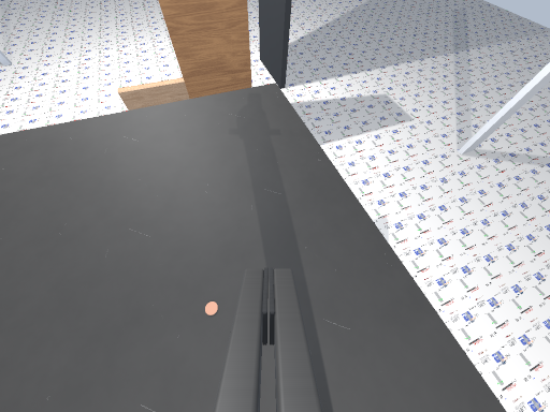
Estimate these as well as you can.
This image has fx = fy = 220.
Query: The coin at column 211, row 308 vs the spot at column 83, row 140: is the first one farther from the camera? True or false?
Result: False.
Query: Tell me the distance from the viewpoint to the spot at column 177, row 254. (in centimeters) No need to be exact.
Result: 42 centimeters.
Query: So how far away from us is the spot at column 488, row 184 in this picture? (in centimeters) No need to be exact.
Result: 135 centimeters.
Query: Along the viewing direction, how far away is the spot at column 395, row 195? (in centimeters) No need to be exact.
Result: 128 centimeters.
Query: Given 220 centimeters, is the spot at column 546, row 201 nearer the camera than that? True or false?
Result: True.
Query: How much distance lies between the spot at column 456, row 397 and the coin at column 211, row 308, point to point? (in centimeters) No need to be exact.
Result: 40 centimeters.
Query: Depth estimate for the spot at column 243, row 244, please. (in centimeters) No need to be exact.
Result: 44 centimeters.
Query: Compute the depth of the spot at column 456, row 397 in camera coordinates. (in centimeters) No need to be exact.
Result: 32 centimeters.
